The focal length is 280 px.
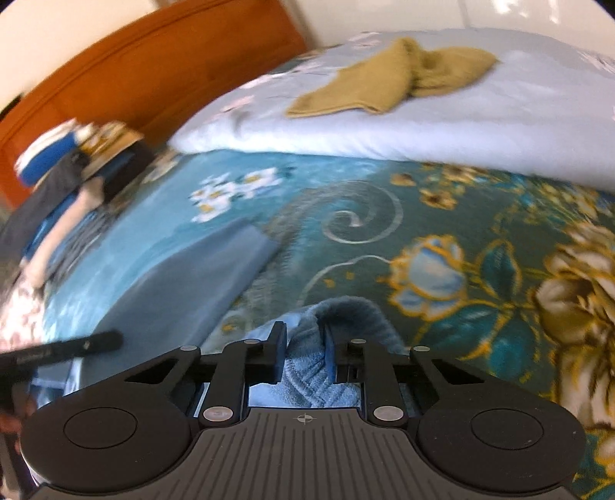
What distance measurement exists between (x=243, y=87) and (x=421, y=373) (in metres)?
0.986

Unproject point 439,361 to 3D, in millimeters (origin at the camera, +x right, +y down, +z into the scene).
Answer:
(42, 30, 80)

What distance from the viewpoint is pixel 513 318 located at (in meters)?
0.160

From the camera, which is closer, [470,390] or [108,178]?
[470,390]

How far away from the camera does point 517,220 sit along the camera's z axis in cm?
21.0

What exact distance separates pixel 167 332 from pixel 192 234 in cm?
20.2

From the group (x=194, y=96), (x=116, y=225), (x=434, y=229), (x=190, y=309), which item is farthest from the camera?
(x=194, y=96)

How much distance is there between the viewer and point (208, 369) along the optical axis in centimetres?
8.3

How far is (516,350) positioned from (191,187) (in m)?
0.603

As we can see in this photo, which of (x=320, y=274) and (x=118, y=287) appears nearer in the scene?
(x=320, y=274)

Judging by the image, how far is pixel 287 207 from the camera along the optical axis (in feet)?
1.165

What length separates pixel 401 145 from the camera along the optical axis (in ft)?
1.027

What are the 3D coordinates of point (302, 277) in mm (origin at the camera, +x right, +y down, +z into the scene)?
(-2, 12, 267)

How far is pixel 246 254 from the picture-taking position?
0.308 metres

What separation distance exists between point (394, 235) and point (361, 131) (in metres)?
0.171

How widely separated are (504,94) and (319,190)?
0.310 meters

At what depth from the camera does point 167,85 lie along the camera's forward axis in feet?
3.203

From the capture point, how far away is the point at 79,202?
555mm

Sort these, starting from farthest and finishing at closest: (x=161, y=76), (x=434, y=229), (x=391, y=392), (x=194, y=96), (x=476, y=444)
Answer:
(x=194, y=96)
(x=161, y=76)
(x=434, y=229)
(x=391, y=392)
(x=476, y=444)

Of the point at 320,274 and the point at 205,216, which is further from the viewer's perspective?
the point at 205,216

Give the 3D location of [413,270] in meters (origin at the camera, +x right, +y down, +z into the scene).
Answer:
(0.089, 0.005, 0.225)

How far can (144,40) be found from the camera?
0.818 metres

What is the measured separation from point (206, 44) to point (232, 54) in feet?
0.479
